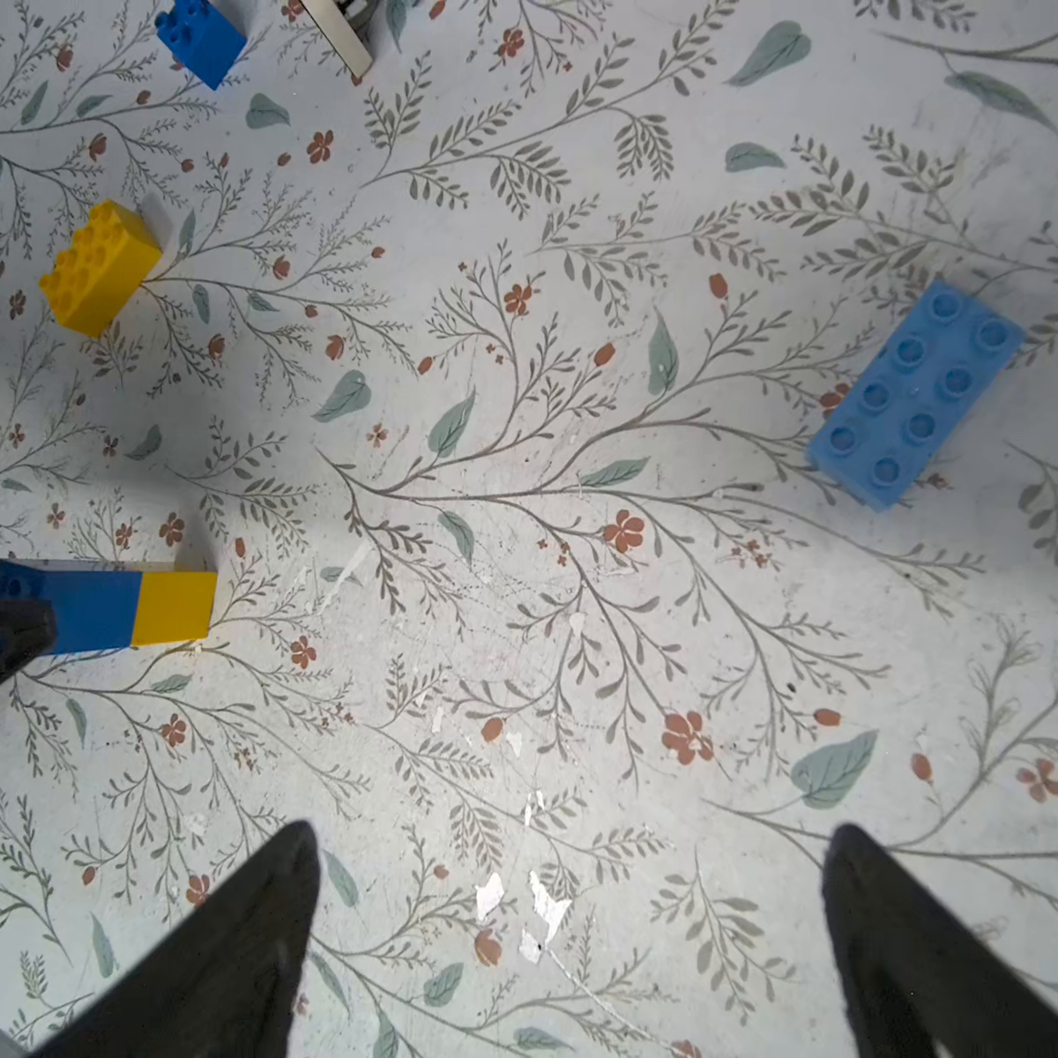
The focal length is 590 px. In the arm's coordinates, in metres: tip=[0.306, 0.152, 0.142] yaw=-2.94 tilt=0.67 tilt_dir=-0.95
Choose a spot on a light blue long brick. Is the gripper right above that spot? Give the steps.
Light blue long brick: pixel (913, 396)
Spot straight below the gripper: (689, 714)
Error right in the image ≈ 0.076 m
Error up in the image ≈ 0.100 m
Image right, in the arm's axes = (cos(yaw), sin(yaw)) = (cos(-2.94), sin(-2.94)) = (-0.980, -0.200)
Image up, in the arm's axes = (-sin(yaw), cos(yaw)) = (0.200, -0.980)
Move = error right · image right + error up · image up = 0.076 · (-0.980, -0.200) + 0.100 · (0.200, -0.980) = (-0.054, -0.113) m
New position = tip + move = (0.306, 0.152) + (-0.054, -0.113) = (0.252, 0.039) m
Length of the move = √((-0.054)² + (-0.113)²) = 0.125 m
Lined up (within 0.02 m)? 0.125 ≥ 0.02, so no
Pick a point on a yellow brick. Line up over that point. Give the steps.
Yellow brick: pixel (100, 268)
Spot straight below the gripper: (689, 714)
Error right in the image ≈ -0.306 m
Error up in the image ≈ 0.202 m
Image right, in the arm's axes = (cos(yaw), sin(yaw)) = (cos(-2.94), sin(-2.94)) = (-0.980, -0.200)
Image up, in the arm's axes = (-sin(yaw), cos(yaw)) = (0.200, -0.980)
Move = error right · image right + error up · image up = -0.306 · (-0.980, -0.200) + 0.202 · (0.200, -0.980) = (0.340, -0.137) m
New position = tip + move = (0.306, 0.152) + (0.340, -0.137) = (0.646, 0.015) m
Length of the move = √(0.340² + (-0.137)²) = 0.367 m
Already lined up (within 0.02 m)? 0.367 ≥ 0.02, so no
